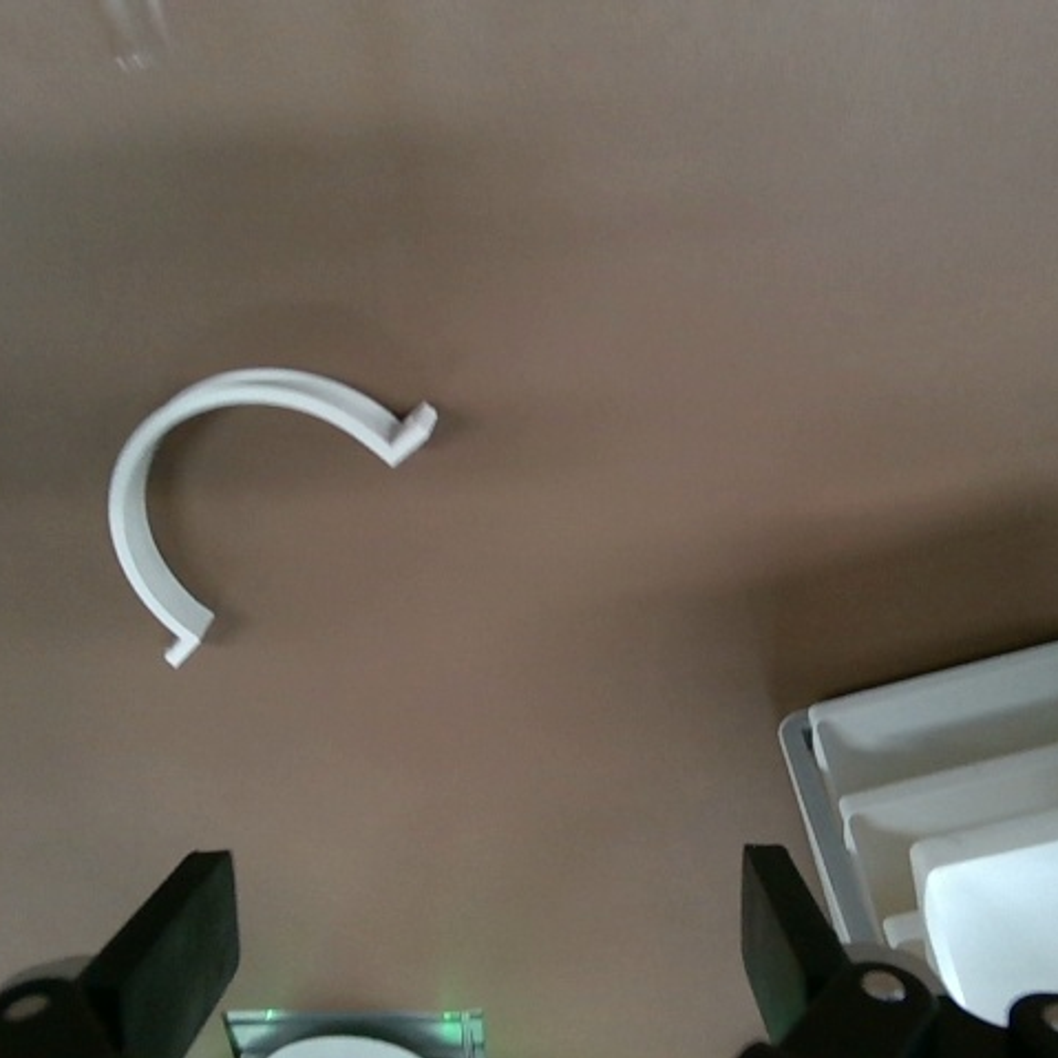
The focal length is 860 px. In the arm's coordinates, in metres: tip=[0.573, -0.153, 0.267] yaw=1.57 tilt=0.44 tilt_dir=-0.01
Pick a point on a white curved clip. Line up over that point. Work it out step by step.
White curved clip: pixel (279, 387)
Spot straight below the gripper: (524, 383)
Offset right in the image ≈ -0.110 m
Offset up in the image ≈ 0.005 m
Image right, in the arm's axes = (cos(yaw), sin(yaw)) = (cos(1.57), sin(1.57)) = (0.001, 1.000)
Image up, in the arm's axes = (-sin(yaw), cos(yaw)) = (-1.000, 0.001)
Move = offset right · image right + offset up · image up = -0.110 · (0.001, 1.000) + 0.005 · (-1.000, 0.001) = (-0.005, -0.110) m
New position = tip + move = (0.573, -0.153) + (-0.005, -0.110) = (0.568, -0.263) m
Distance to move = √((-0.005)² + (-0.110)²) = 0.110 m
Lined up already (within 0.02 m)? 0.110 ≥ 0.02, so no
